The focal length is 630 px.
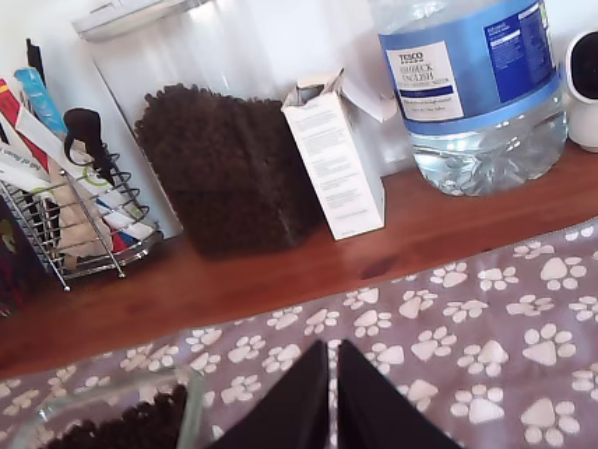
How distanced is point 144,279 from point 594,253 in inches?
19.23

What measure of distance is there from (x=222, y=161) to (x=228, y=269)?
0.388 ft

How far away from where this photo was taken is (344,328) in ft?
1.625

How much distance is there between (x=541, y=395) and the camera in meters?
0.361

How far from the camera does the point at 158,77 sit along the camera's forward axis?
0.724 meters

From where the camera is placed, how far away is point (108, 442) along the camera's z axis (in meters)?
0.398

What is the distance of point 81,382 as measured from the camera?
0.563 meters

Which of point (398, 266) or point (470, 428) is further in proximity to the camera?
point (398, 266)

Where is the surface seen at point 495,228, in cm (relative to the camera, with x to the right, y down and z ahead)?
(17.4, 0.4, 55.4)

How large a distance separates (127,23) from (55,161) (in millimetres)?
201

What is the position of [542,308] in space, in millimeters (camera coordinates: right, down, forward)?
(167, 57, 428)

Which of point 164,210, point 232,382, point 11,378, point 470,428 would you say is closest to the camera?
point 470,428

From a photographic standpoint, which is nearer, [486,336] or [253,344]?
[486,336]

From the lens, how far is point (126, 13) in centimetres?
56.4

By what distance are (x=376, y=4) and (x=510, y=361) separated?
1.136ft

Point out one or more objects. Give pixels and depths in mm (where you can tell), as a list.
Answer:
- wooden shelf (454, 231): 576 mm
- single glass dish (109, 435)

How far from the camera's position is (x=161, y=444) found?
387mm

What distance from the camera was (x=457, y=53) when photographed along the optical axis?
0.546m
